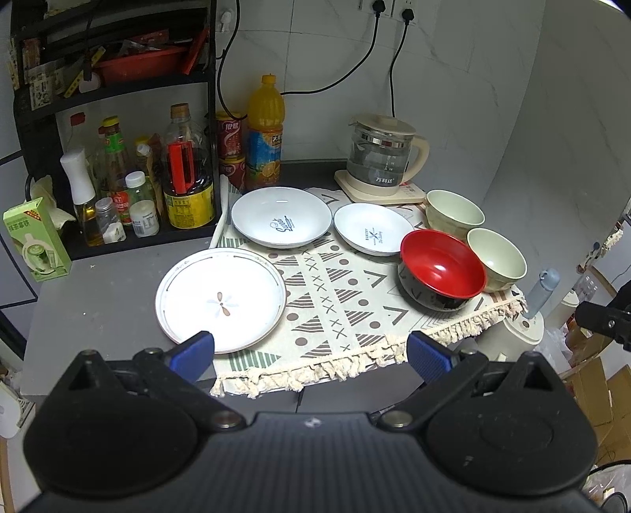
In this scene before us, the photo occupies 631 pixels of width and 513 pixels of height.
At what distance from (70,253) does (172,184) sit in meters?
0.280

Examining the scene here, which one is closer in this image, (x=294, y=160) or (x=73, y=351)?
(x=73, y=351)

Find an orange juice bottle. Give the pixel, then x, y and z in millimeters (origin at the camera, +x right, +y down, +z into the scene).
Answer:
(265, 130), at (-97, -276, 577)

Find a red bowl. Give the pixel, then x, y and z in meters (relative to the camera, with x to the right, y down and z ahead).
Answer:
(442, 272), at (0.251, 0.023, 0.520)

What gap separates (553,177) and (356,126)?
2.763ft

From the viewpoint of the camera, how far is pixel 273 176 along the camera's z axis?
2.177 feet

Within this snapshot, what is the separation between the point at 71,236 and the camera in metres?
0.493

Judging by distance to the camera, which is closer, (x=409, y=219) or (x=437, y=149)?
(x=409, y=219)

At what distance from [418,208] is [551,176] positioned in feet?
2.219

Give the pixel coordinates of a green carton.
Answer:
(36, 241)

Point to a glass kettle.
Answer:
(381,156)

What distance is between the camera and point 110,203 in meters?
0.451

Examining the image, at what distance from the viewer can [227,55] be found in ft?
1.645

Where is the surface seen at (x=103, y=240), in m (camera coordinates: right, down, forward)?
(-0.423, -0.042, 0.487)

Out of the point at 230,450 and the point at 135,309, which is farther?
the point at 135,309

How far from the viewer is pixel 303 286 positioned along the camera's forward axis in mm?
487

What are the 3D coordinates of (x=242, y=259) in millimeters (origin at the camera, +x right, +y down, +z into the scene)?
(-116, -3, 490)

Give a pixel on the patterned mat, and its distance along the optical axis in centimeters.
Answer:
[335, 316], 45.1 centimeters

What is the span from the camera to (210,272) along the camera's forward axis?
0.472 m

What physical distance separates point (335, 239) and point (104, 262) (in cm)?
47.6

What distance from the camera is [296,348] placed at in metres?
0.401

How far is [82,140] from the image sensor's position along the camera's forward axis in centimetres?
46.5
